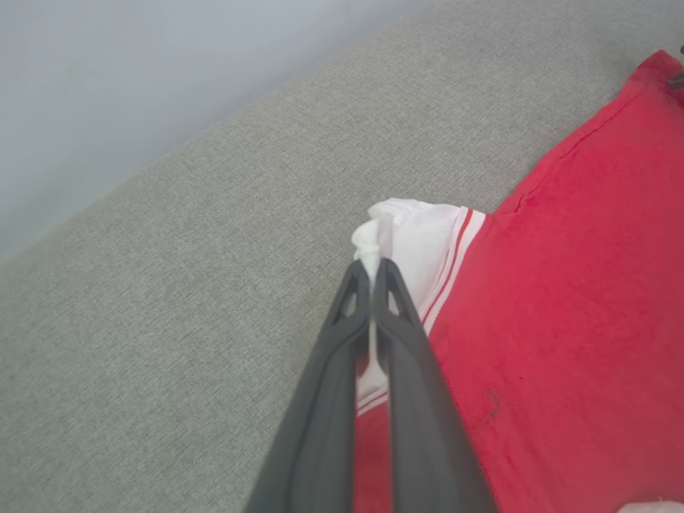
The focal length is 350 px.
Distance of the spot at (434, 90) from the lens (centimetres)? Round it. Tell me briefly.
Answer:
Roughly 30 cm.
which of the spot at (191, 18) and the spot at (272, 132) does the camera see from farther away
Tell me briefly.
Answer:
The spot at (191, 18) is more distant.
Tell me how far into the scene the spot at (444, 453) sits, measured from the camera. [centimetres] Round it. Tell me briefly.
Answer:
The camera is 5 cm from the spot at (444, 453).
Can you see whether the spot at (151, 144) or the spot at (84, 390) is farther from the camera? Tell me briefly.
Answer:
The spot at (151, 144) lies farther out.
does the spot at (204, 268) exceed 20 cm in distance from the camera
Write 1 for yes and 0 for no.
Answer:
1
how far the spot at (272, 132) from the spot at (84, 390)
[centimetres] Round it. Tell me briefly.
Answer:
I'd say 22 cm.
